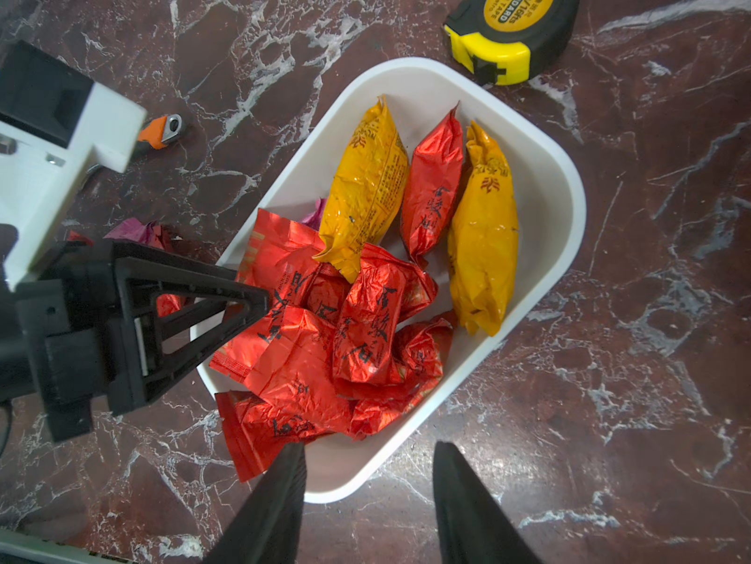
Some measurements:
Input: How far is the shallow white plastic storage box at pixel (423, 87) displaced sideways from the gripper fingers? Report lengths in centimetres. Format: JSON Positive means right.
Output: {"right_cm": 3.3}
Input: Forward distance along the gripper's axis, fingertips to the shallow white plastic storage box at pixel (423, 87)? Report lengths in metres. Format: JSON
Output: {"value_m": 0.161}
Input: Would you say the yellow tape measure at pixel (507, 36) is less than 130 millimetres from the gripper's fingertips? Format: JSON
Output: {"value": false}
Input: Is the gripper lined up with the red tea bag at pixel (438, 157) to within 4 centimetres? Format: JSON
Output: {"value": false}
